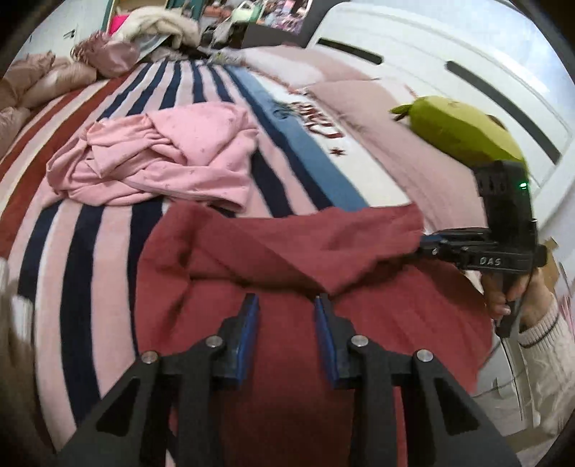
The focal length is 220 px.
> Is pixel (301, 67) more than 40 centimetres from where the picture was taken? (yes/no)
Yes
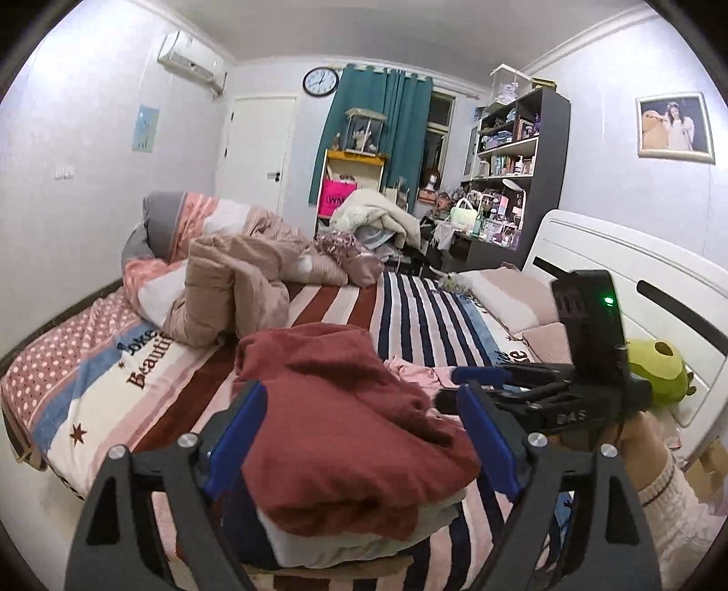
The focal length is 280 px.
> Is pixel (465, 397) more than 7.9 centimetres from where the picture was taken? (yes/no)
Yes
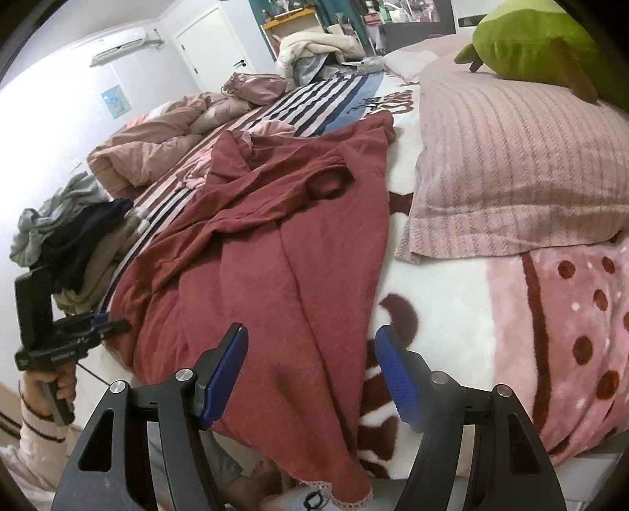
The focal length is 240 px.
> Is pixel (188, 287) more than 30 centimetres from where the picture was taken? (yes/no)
No
